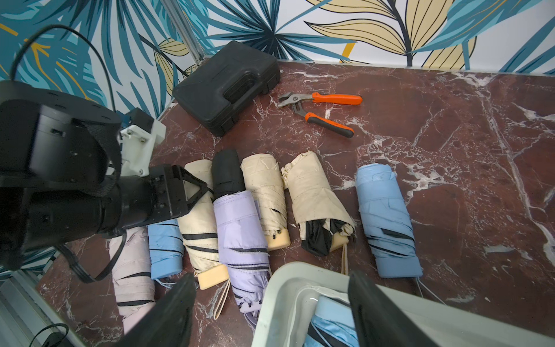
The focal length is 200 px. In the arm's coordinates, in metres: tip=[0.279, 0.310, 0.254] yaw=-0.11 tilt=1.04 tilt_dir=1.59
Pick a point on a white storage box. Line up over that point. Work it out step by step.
White storage box: pixel (279, 282)
Where the gripper would land: (305, 296)
Gap right in the image: about -0.015 m
Gap up in the image: about 0.007 m
Image right, in the arm's axes = (cos(yaw), sin(yaw)) = (cos(-0.11), sin(-0.11)) = (0.994, -0.110)
Image up, in the arm's axes = (-sin(yaw), cos(yaw)) = (0.110, 0.994)
Move = gap right * image right + gap up * image up = -0.015 * (0.994, -0.110) + 0.007 * (0.110, 0.994) = (-0.014, 0.009) m
Goal = tip + move = (0.279, 0.310) + (-0.014, 0.009) = (0.265, 0.319) m
Distance to move = sqrt((-0.014)^2 + 0.009^2) = 0.017 m
Lined up to begin with (within 0.02 m)? 0.017 < 0.02, so yes
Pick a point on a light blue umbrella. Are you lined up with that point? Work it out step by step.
Light blue umbrella: pixel (333, 328)
Where the gripper would land: (305, 296)
Gap right in the image: about 0.033 m
Gap up in the image: about -0.031 m
Image right, in the arm's axes = (cos(yaw), sin(yaw)) = (cos(-0.11), sin(-0.11)) = (0.994, -0.110)
Image up, in the arm's axes = (-sin(yaw), cos(yaw)) = (0.110, 0.994)
Move = gap right * image right + gap up * image up = 0.033 * (0.994, -0.110) + (-0.031) * (0.110, 0.994) = (0.029, -0.034) m
Goal = tip + move = (0.279, 0.310) + (0.029, -0.034) = (0.308, 0.276) m
Distance to move = sqrt(0.029^2 + (-0.034)^2) = 0.045 m
Lined up (within 0.02 m)? 0.045 >= 0.02, so no
